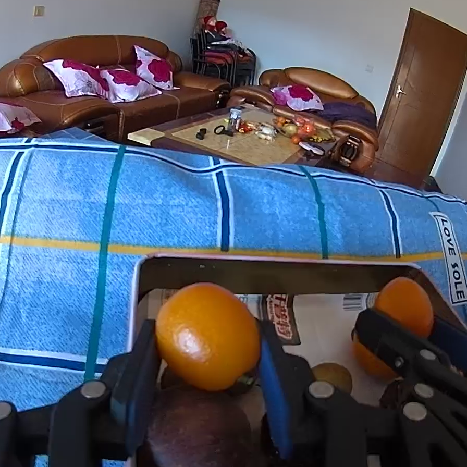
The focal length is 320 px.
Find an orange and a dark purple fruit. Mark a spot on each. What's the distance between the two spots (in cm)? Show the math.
Orange: at (206, 331), depth ~ 9.9 cm
Dark purple fruit: at (195, 451), depth ~ 8.7 cm
Difference in the image plane ~ 3.8 cm
Depth difference = 9.9 - 8.7 = 1.2 cm
Distance = sqrt(difference in the image plane**2 + depth difference**2) = sqrt(3.8**2 + 1.2**2) = 4.0 cm
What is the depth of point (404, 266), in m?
0.20
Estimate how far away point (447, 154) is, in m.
3.00
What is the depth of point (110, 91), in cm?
194.5
